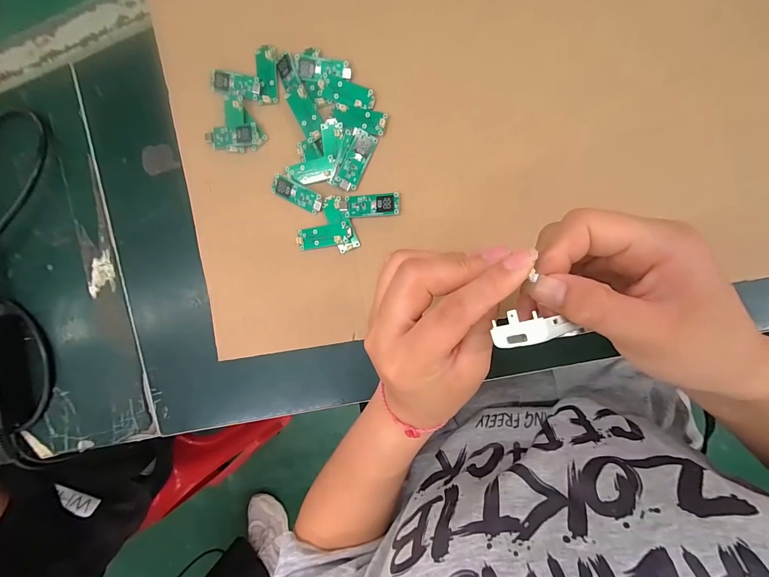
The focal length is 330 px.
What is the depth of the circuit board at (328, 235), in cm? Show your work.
Edges: (298, 245), (355, 234)
Actual size ≈ 5.2 cm
Apparent size = √((355 − 298)² + (245 − 234)²) = 58 px
Depth = focal length × actual size / apparent size = 330 × 5.2 / 58 = 29.6 cm
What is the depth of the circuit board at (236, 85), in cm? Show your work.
Edges: (211, 79), (260, 89)
Actual size ≈ 4.6 cm
Apparent size = √((260 − 211)² + (89 − 79)²) = 50 px
Depth = focal length × actual size / apparent size = 330 × 4.6 / 50 = 30.4 cm
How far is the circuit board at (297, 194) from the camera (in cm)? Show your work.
Edges: (272, 181), (321, 207)
Actual size ≈ 5.0 cm
Apparent size = √((321 − 272)² + (207 − 181)²) = 55 px
Depth = focal length × actual size / apparent size = 330 × 5.0 / 55 = 30.0 cm
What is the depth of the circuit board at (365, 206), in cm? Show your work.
Edges: (339, 208), (399, 203)
Actual size ≈ 5.3 cm
Apparent size = √((399 − 339)² + (208 − 203)²) = 60 px
Depth = focal length × actual size / apparent size = 330 × 5.3 / 60 = 29.1 cm
